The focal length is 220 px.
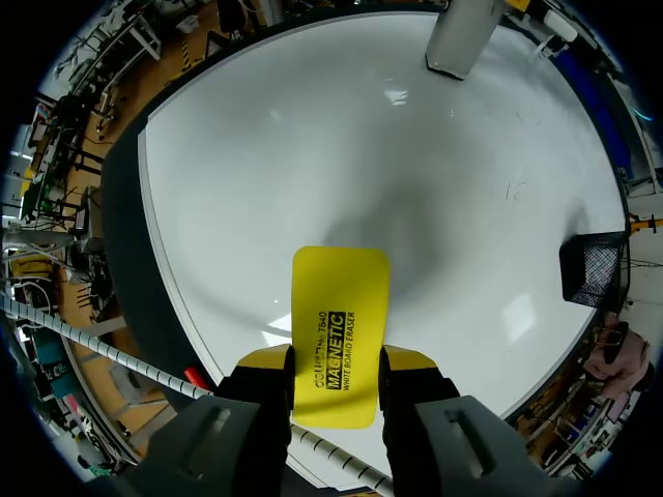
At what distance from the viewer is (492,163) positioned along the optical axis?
162 millimetres

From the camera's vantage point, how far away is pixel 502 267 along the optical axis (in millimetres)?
162

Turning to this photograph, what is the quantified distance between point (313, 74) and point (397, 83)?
0.09m

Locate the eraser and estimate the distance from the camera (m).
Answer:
[337, 331], 0.104 m

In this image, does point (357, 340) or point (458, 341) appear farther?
point (458, 341)

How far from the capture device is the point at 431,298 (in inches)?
6.43

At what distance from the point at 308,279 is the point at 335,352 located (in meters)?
0.04

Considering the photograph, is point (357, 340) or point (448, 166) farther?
point (448, 166)

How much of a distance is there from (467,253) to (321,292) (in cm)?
13.3

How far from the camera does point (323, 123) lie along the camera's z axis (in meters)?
0.17

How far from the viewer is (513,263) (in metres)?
0.16

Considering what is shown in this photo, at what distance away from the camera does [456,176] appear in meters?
0.16

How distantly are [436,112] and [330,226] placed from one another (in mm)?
155

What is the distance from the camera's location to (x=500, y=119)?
0.529 ft

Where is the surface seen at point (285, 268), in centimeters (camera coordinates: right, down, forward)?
(-4.0, 1.2, 16.6)

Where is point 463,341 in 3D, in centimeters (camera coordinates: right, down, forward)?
(11.4, 7.9, 16.2)

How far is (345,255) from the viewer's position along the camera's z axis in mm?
104

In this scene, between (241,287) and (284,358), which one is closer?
(284,358)
